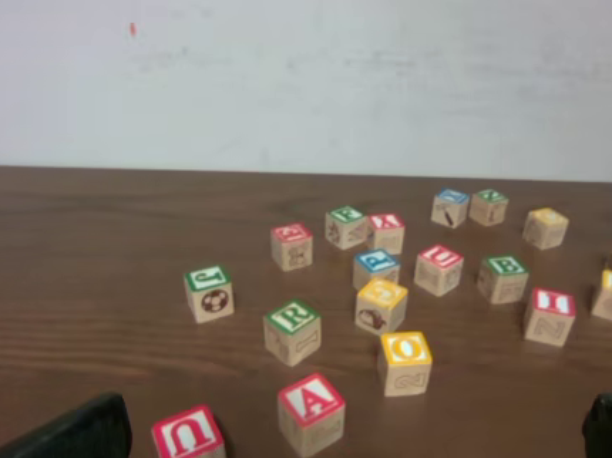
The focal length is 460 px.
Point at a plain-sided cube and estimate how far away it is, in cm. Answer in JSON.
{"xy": [291, 322], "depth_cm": 32.3}
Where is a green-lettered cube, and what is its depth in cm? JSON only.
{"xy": [209, 286], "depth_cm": 34.9}
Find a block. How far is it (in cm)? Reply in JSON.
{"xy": [187, 435], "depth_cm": 24.2}
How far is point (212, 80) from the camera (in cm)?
55.2
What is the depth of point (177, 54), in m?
0.54
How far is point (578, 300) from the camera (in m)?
0.41
